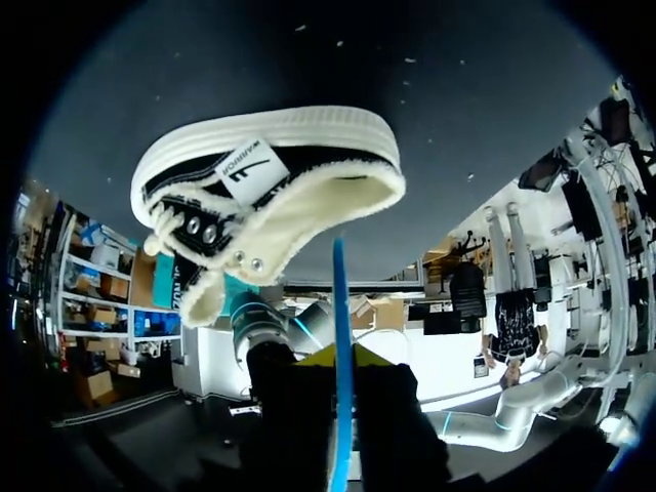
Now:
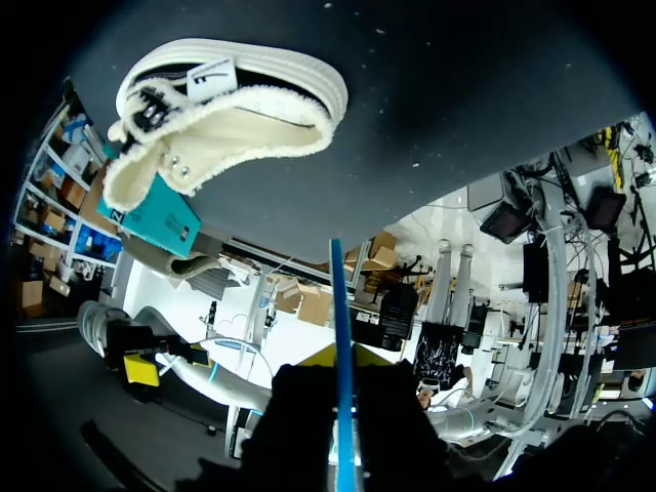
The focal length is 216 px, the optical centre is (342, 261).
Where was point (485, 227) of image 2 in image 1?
[522, 183]
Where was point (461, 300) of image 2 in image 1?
[523, 260]
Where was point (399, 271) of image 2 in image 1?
[456, 252]
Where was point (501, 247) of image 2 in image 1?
[542, 195]
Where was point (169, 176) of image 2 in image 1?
[241, 273]
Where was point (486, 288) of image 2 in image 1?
[540, 238]
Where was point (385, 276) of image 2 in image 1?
[445, 261]
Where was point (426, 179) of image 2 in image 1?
[482, 185]
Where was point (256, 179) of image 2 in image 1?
hidden
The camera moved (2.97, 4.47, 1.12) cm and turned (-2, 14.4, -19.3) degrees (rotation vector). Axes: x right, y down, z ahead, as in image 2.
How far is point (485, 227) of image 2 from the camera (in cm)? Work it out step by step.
In image 1: (522, 183)
Lens distortion: too large to triangulate
Depth ≈ 87.4 cm
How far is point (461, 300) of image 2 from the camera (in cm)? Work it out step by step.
In image 1: (523, 260)
Lens distortion: too large to triangulate
Depth ≈ 166.3 cm
